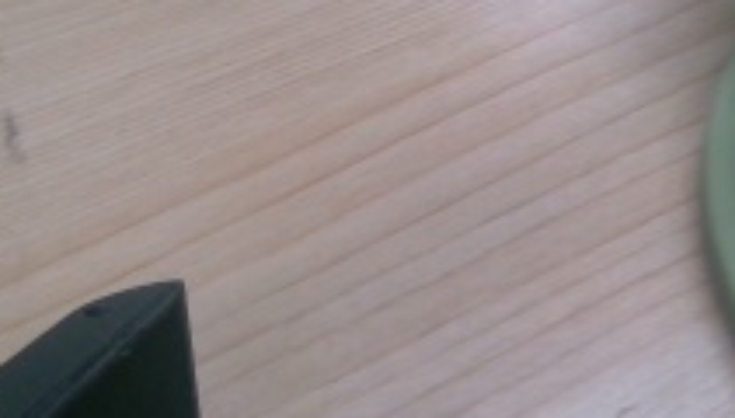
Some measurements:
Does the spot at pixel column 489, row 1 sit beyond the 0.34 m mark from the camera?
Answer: No
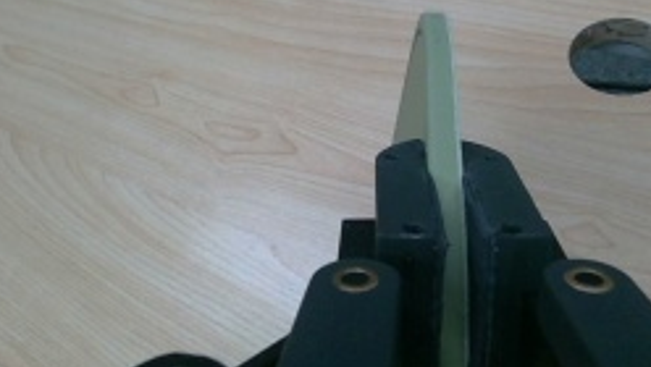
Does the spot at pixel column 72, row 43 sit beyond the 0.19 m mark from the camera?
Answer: Yes
